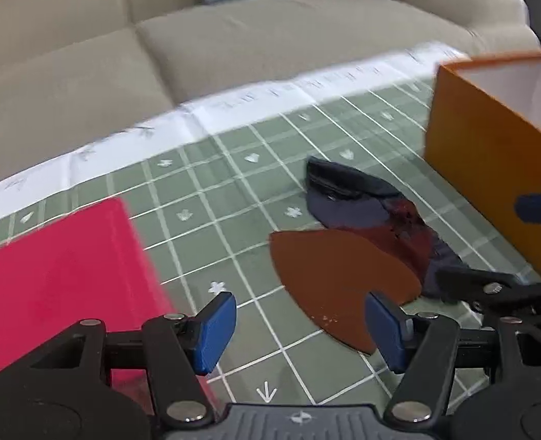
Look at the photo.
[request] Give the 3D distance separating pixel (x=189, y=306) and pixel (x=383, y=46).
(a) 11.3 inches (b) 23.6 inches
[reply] (b) 23.6 inches
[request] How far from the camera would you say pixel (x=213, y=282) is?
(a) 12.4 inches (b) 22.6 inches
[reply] (a) 12.4 inches
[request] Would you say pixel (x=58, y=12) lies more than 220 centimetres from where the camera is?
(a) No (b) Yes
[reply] (a) No
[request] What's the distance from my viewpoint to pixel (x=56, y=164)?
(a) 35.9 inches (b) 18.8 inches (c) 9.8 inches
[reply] (b) 18.8 inches
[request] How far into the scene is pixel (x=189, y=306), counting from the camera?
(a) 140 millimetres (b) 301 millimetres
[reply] (b) 301 millimetres
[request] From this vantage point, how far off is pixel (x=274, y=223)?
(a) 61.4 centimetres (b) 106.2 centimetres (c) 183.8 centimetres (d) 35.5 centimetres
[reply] (d) 35.5 centimetres
